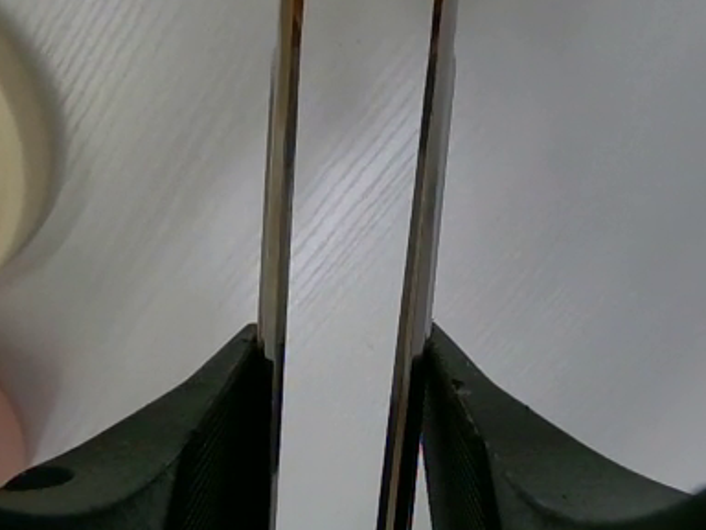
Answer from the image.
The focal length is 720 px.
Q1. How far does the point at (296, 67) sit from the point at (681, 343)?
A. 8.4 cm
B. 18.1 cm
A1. B. 18.1 cm

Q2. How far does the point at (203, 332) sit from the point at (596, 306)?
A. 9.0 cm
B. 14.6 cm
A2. B. 14.6 cm

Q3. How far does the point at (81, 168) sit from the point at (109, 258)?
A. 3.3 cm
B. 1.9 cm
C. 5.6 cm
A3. A. 3.3 cm

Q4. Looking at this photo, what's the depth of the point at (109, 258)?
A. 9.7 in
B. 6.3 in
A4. A. 9.7 in

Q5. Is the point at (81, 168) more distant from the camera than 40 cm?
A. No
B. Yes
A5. A. No

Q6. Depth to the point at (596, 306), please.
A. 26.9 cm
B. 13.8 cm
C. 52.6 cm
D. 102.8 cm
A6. A. 26.9 cm

